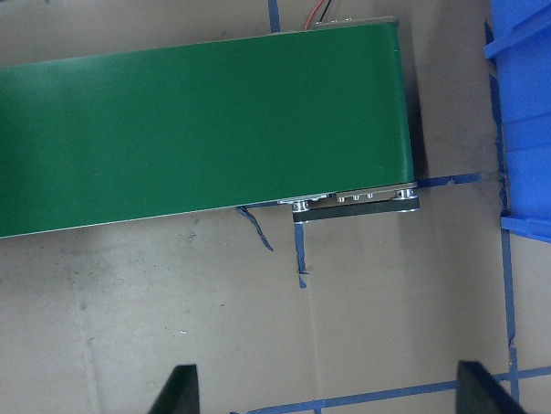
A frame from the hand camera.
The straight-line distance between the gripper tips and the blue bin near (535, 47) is 15 in.
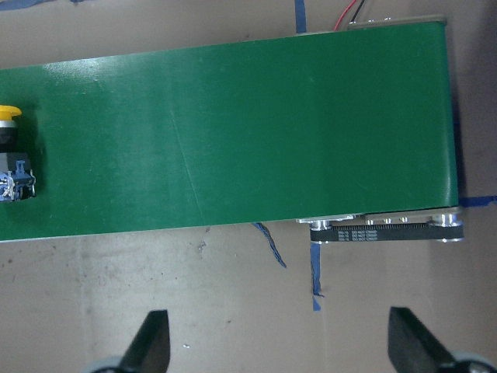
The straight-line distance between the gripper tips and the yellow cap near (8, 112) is 11 in.
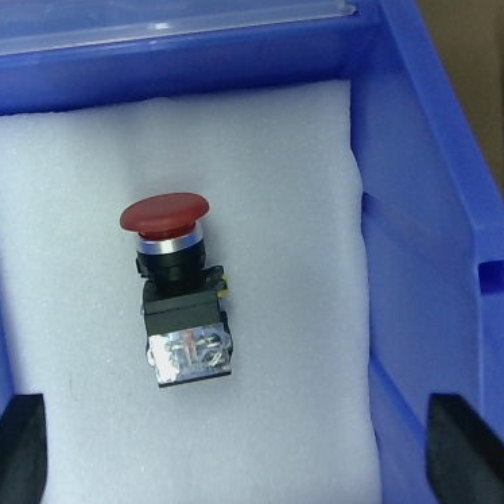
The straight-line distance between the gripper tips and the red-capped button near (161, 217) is 4 in.
